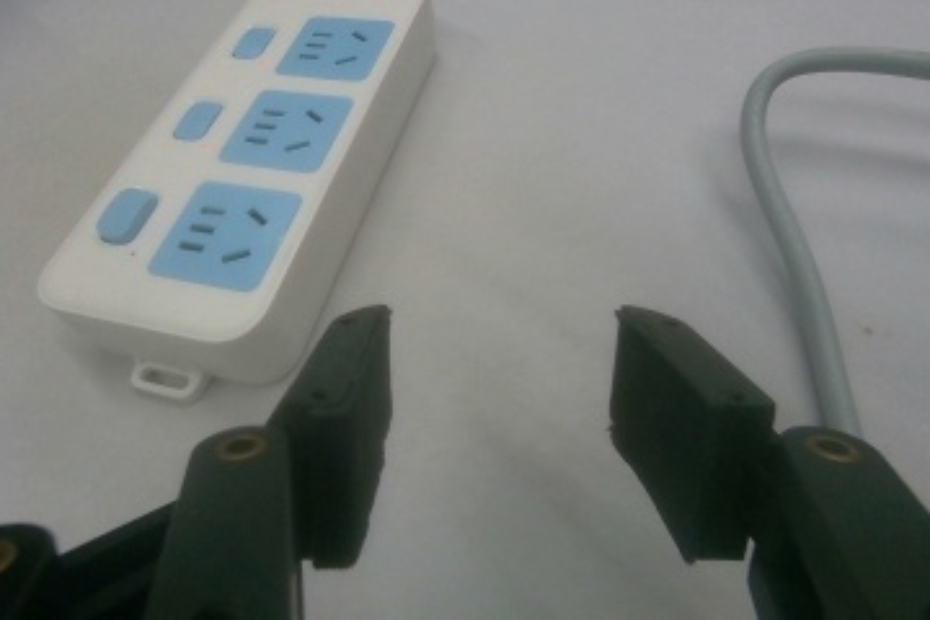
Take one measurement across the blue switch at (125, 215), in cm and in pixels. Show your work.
True size ≈ 1.8 cm
Endpoints: (108, 241), (143, 189)
Size in pixels = √((143 - 108)² + (241 - 189)²) = 63 px
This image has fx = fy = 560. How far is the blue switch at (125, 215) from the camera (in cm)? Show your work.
Distance from the camera = focal length × true size / size in pixels = 560 × 1.8 / 63 = 16.0 cm
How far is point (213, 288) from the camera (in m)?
0.146
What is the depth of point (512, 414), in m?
0.152
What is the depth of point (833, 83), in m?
0.205
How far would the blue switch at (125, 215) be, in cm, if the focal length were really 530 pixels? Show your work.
Distance from the camera = focal length × true size / size in pixels = 530 × 1.8 / 63 = 15.1 cm
